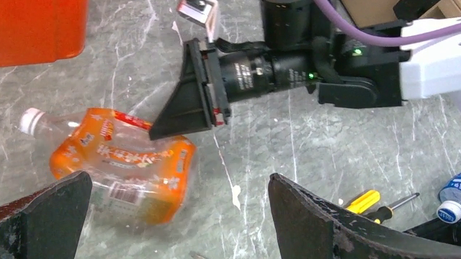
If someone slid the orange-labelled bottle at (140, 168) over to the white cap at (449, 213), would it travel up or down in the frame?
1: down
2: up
1
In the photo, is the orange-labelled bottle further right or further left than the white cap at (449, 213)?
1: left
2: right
1
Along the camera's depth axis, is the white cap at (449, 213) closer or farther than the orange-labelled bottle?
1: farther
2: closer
1
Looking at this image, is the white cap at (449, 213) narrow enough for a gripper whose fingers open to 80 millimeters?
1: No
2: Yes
2
